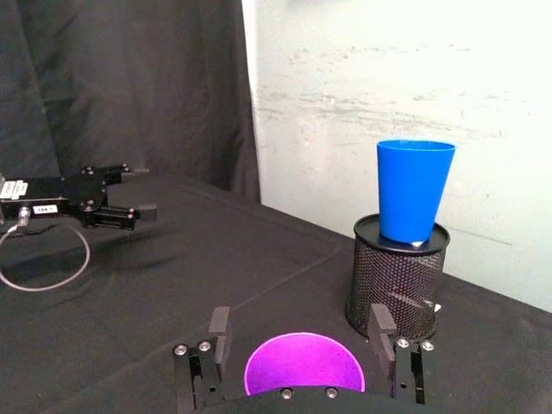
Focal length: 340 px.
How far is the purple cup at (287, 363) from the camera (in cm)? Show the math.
True size ≈ 6.0 cm
Edge pixels: (247, 365), (357, 361)
Size in pixels = √((357 - 247)² + (365 - 361)²) = 110 px
Depth = focal length × true size / size in pixels = 340 × 6.0 / 110 = 18.5 cm
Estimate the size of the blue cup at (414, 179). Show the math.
True size ≈ 9.6 cm
Edge pixels: (412, 243), (416, 141)
Size in pixels = √((416 - 412)² + (243 - 141)²) = 102 px
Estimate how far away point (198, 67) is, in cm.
89.4
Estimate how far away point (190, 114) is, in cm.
91.2
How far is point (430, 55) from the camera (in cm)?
62.7
